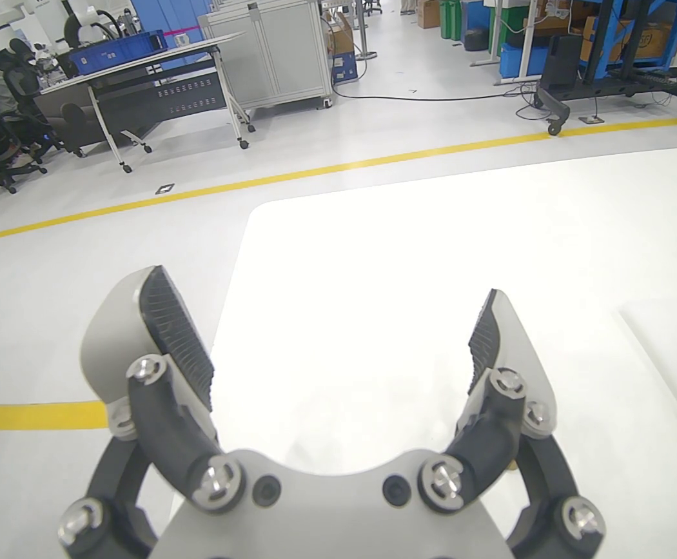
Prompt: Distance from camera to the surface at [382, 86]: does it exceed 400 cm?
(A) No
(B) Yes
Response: A

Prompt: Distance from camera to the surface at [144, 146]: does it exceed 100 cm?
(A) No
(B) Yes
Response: B

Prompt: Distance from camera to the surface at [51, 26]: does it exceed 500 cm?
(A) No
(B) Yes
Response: A

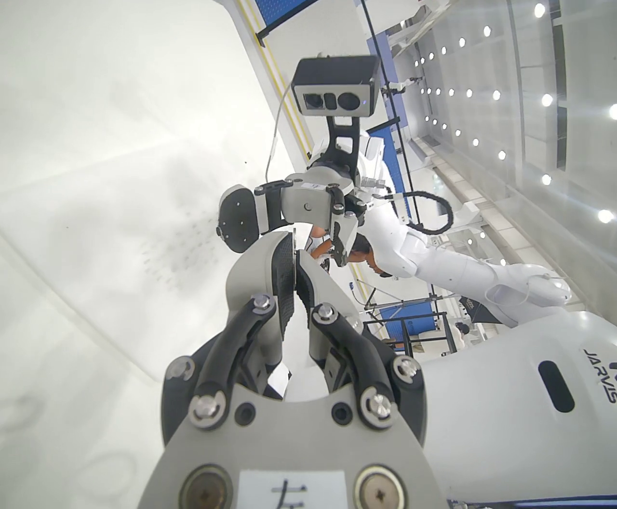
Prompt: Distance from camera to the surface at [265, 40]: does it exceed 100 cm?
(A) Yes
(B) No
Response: A

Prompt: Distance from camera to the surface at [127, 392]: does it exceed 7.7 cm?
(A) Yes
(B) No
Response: A

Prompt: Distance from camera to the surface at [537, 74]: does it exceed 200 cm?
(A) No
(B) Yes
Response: B

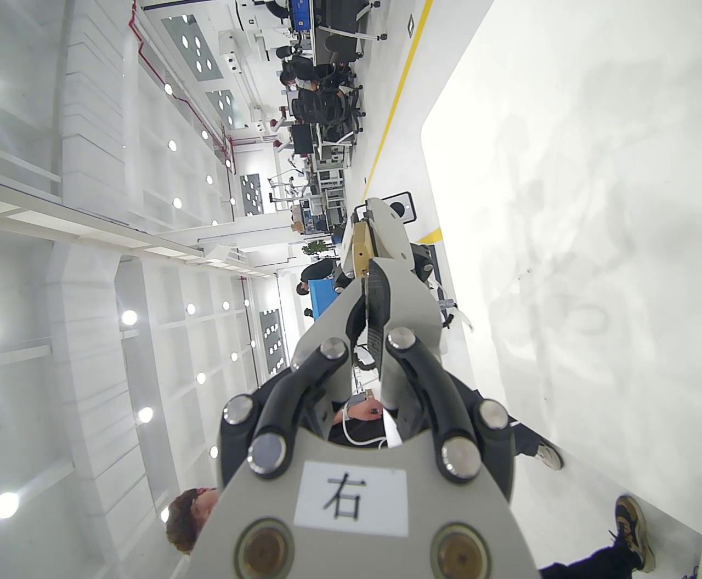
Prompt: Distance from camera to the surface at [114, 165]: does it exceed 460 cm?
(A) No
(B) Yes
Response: A

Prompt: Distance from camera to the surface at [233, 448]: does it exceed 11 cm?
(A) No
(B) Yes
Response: A

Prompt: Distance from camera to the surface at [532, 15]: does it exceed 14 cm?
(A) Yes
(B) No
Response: A

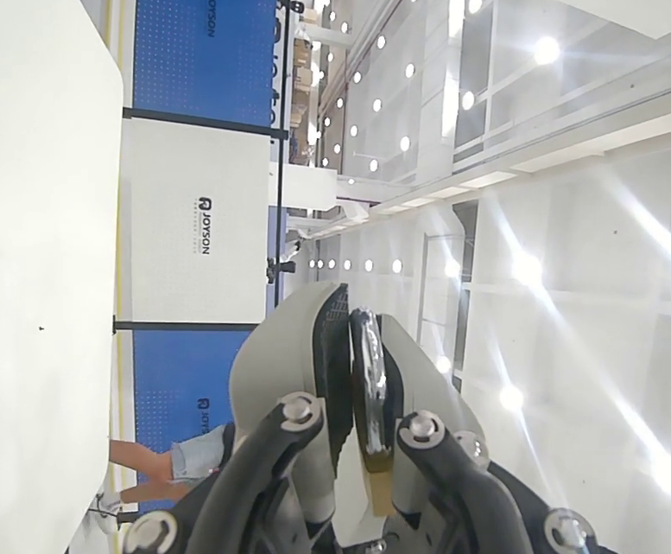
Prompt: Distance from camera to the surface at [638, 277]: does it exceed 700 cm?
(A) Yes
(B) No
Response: B

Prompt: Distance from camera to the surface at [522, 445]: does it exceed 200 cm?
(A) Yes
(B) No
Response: A

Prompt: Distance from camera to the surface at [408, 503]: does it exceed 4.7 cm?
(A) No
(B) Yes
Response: B

